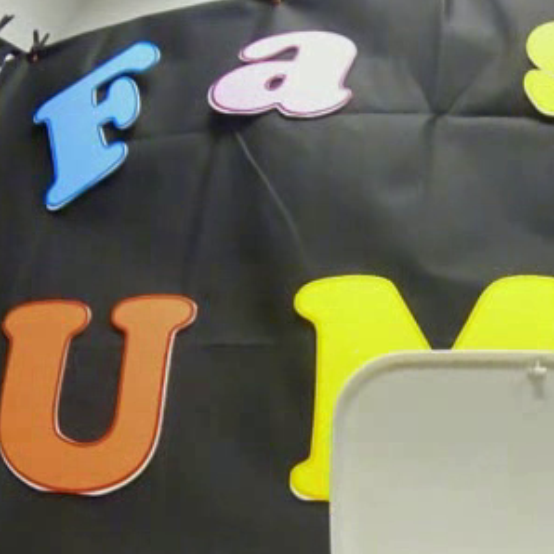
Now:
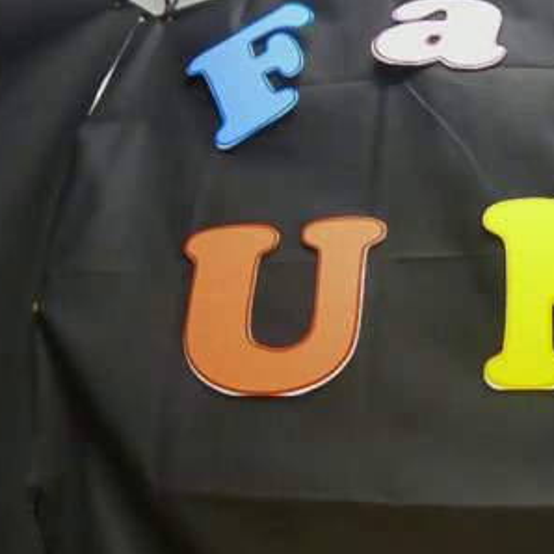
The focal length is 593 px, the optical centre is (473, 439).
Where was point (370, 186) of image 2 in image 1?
[187, 258]
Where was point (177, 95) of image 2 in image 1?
[23, 146]
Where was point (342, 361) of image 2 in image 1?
[143, 461]
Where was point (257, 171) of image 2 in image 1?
[81, 237]
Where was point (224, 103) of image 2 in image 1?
[59, 157]
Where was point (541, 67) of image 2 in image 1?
[389, 113]
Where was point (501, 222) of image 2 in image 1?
[313, 304]
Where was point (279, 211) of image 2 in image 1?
[96, 284]
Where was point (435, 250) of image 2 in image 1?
[246, 335]
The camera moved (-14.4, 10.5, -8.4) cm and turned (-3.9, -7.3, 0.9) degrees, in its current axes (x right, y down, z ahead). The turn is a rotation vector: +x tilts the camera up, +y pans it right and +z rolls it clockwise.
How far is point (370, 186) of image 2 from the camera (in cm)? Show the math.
In image 1: (187, 258)
Lens distortion: too large to triangulate
Estimated depth ≈ 77.9 cm
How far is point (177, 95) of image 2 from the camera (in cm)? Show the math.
In image 1: (23, 146)
Lens distortion: too large to triangulate
Estimated depth ≈ 77.2 cm
